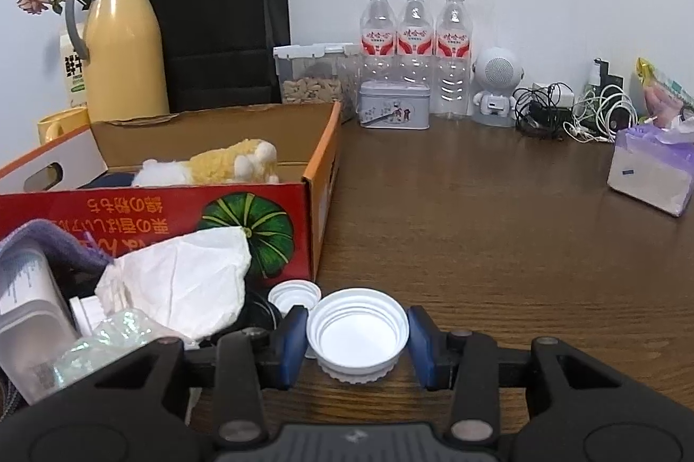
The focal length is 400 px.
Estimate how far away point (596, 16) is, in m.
0.552
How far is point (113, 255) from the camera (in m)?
0.230
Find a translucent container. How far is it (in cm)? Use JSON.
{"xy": [310, 72], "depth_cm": 55.8}
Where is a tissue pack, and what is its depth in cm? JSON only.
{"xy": [656, 172], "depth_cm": 32.6}
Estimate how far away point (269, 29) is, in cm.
56.2
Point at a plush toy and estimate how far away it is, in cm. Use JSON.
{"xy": [249, 160], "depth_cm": 29.3}
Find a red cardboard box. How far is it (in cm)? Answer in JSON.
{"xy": [284, 215], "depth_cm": 21.2}
